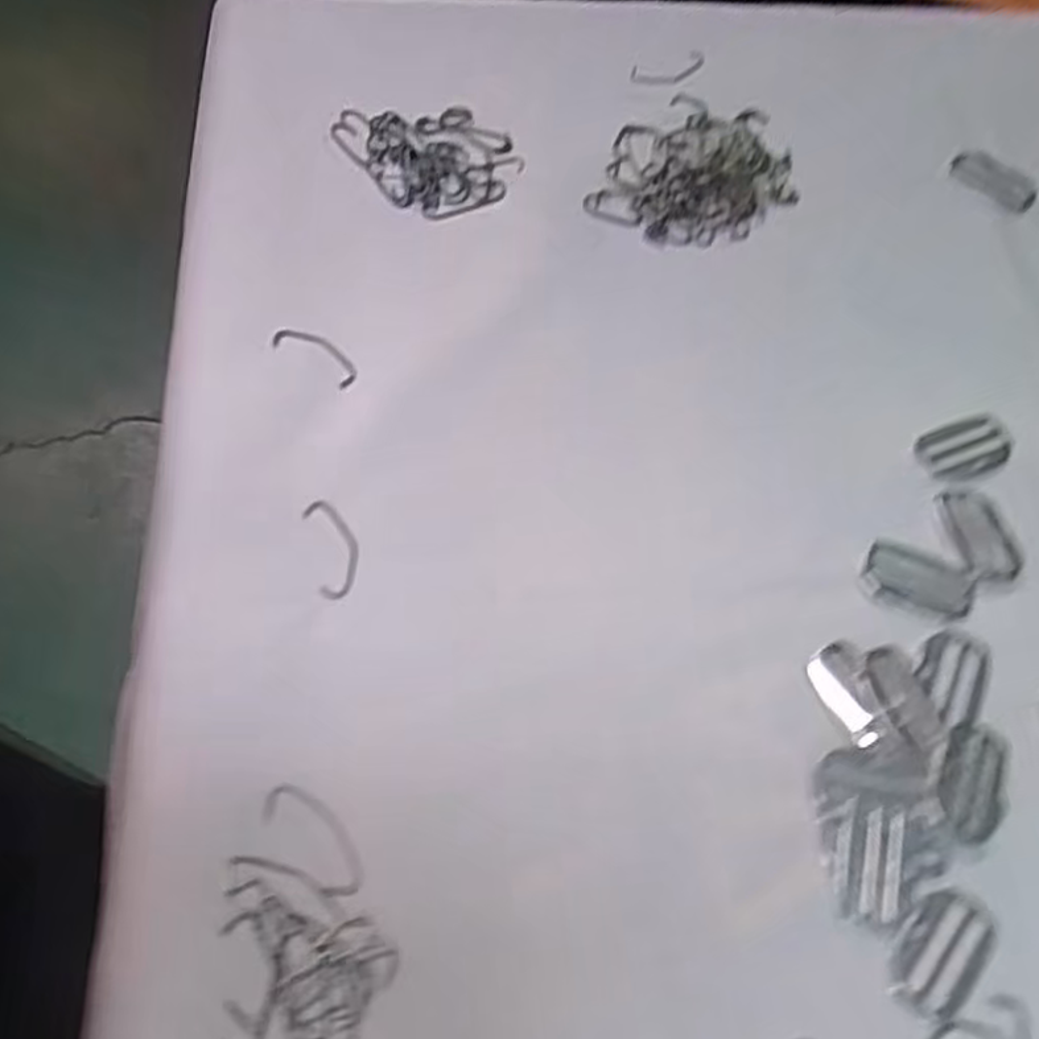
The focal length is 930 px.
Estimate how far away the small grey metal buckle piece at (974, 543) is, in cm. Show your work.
Endpoints: (949, 488), (1009, 584)
Actual size ≈ 5.0 cm
Apparent size = √((1009 − 949)² + (584 − 488)²) = 113 px
Depth = focal length × actual size / apparent size = 930 × 5.0 / 113 = 41.2 cm
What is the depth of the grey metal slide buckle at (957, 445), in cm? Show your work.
Endpoints: (920, 468), (1010, 433)
Actual size ≈ 4.4 cm
Apparent size = √((1010 − 920)² + (468 − 433)²) = 97 px
Depth = focal length × actual size / apparent size = 930 × 4.4 / 97 = 42.2 cm
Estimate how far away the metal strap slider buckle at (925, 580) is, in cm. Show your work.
Endpoints: (864, 562), (973, 602)
Actual size ≈ 4.9 cm
Apparent size = √((973 − 864)² + (602 − 562)²) = 116 px
Depth = focal length × actual size / apparent size = 930 × 4.9 / 116 = 39.3 cm
